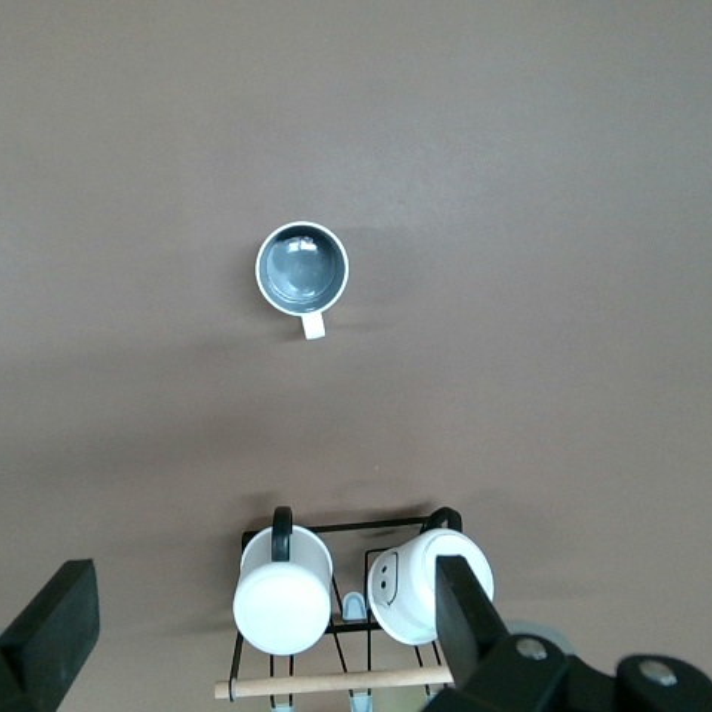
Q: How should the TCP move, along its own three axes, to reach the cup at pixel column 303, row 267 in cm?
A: Approximately 1.3 cm right, 10.2 cm up and 43.8 cm forward.
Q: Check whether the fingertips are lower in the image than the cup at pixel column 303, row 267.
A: Yes.
